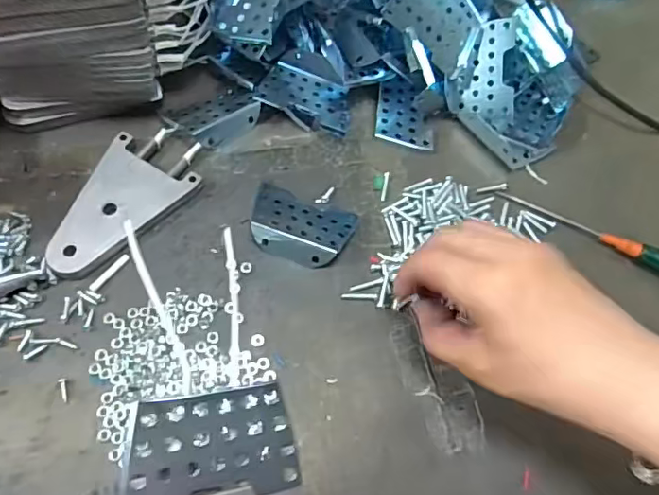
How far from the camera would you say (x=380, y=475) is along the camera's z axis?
0.31 metres

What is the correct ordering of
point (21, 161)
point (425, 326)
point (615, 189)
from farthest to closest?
1. point (615, 189)
2. point (21, 161)
3. point (425, 326)

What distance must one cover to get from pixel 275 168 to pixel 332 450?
0.619ft

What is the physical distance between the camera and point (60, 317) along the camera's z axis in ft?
1.04

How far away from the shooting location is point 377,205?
379 mm

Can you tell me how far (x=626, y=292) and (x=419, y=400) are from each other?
168 millimetres

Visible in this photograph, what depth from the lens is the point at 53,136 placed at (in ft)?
1.24

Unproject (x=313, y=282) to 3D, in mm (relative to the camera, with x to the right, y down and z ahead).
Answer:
(-11, 22, 349)

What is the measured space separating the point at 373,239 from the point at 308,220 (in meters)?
0.05

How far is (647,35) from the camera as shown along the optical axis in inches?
19.52

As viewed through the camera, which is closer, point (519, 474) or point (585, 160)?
point (519, 474)

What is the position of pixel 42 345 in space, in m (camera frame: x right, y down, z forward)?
(-0.170, 0.058, 0.311)

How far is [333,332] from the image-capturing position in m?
0.34

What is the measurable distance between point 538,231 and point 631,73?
20.6cm

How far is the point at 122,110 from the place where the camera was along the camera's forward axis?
38.2 cm

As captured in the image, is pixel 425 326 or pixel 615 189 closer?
pixel 425 326

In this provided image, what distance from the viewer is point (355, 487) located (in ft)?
1.00

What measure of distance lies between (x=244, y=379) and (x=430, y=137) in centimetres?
22.3

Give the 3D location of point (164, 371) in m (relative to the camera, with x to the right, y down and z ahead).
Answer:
(-0.096, 0.071, 0.309)

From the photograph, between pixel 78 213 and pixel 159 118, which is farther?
pixel 159 118

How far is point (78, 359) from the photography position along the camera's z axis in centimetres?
31.1

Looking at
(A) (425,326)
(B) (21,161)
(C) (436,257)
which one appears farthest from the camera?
(B) (21,161)

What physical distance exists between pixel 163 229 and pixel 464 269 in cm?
19.8
